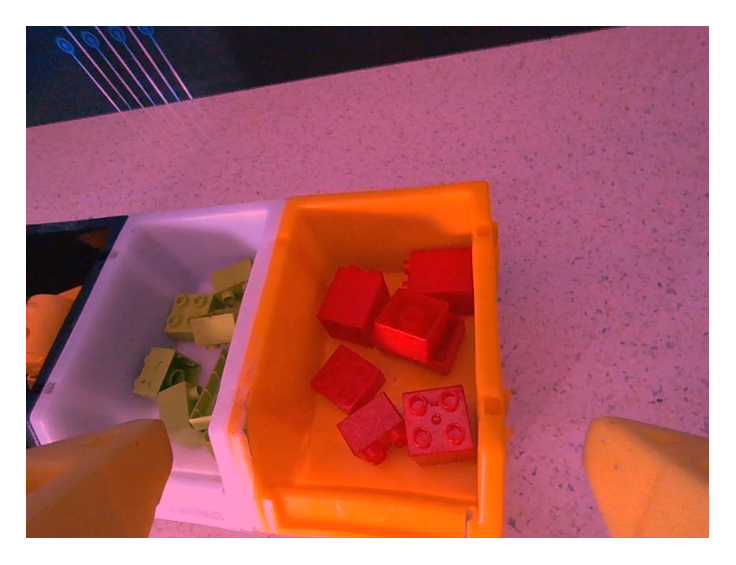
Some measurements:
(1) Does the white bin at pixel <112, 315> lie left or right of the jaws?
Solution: left
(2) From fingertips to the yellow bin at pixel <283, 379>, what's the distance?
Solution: 136 millimetres
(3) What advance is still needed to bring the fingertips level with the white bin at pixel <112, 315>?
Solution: 156 millimetres
